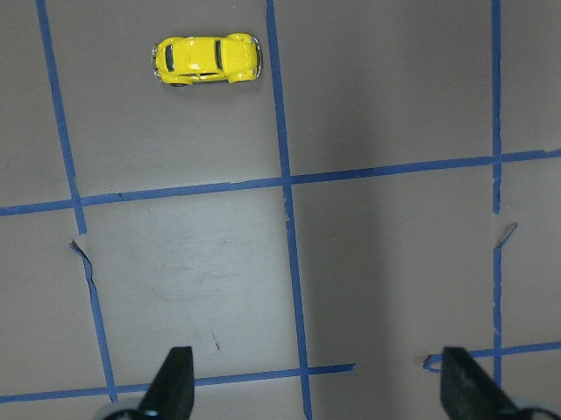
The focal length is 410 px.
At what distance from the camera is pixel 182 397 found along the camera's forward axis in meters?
0.131

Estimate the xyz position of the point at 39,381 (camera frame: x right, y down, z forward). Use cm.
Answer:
(-30.4, 21.3, 50.6)

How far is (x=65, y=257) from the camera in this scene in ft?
1.571

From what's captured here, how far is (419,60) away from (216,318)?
37.7 centimetres

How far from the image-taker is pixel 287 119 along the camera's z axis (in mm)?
455

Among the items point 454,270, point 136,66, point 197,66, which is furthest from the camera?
point 454,270

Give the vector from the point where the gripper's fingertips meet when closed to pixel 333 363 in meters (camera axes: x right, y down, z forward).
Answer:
(0.051, 0.133, 0.347)

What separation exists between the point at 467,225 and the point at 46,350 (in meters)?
0.533

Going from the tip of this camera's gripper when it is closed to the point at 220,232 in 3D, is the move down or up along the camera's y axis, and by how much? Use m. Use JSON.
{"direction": "up", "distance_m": 0.033}

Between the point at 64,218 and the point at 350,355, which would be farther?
the point at 350,355

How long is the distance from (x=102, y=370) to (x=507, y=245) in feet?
1.696

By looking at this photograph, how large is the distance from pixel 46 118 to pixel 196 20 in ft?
0.654

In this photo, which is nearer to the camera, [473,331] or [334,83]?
[334,83]

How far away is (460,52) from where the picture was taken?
44.3cm

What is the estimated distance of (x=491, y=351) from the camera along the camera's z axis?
50.7cm

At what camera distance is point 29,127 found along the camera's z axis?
452 mm

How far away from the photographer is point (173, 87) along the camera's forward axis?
1.471ft

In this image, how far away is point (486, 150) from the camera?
46.3 centimetres

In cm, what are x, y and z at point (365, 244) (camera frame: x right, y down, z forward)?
(9.7, 3.9, 48.1)

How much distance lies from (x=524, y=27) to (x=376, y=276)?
32.1 cm

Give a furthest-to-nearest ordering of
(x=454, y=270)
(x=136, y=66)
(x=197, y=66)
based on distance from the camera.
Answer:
(x=454, y=270) > (x=136, y=66) > (x=197, y=66)

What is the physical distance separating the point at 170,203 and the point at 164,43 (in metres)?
0.172

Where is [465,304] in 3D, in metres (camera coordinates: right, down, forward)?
(0.223, 0.114, 0.496)

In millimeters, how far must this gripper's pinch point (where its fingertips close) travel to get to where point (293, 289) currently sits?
331

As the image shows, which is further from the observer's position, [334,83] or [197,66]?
[334,83]

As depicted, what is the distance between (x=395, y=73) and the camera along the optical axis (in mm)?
447

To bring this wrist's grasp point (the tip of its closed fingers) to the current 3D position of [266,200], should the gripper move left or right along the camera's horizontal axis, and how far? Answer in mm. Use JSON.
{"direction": "left", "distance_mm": 31}
